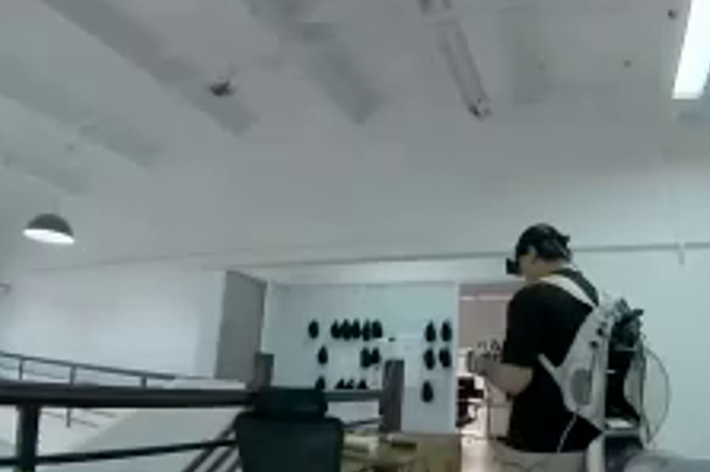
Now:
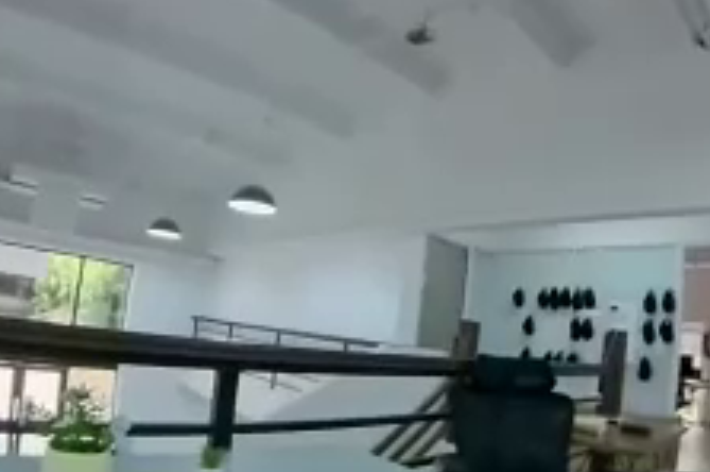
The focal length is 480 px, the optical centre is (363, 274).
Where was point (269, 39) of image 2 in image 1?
[79, 68]
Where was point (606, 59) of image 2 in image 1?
[394, 119]
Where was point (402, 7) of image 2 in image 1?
[210, 59]
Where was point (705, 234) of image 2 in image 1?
[481, 272]
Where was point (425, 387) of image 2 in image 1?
[224, 417]
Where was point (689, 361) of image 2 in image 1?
[469, 383]
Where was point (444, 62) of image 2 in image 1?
[248, 108]
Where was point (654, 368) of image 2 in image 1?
[435, 390]
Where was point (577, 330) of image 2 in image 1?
[367, 358]
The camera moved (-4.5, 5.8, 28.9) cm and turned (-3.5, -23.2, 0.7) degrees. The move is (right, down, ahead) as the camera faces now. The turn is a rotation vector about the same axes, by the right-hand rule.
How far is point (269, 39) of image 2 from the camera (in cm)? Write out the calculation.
Same point in image 1: (79, 68)
Lens distortion: too large to triangulate
Depth by eye ≈ 421.7 cm
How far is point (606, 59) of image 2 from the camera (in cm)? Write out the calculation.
Same point in image 1: (394, 119)
Lens distortion: too large to triangulate
Depth by eye ≈ 356.3 cm
